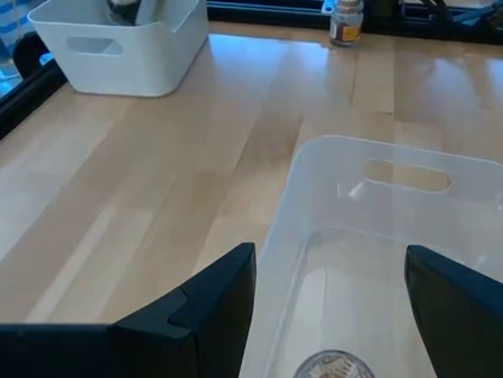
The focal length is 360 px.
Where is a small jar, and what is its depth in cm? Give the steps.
Position in the image: (346, 16)
Opposite edges: (331, 19), (362, 19)
Size in the image = 362 - 331 = 31 px
True size ~ 4.0 cm
Depth = focal length * true size / size in the image = 360 * 4.0 / 31 = 46.5 cm
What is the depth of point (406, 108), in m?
0.39
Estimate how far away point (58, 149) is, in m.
0.35
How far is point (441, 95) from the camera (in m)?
0.41
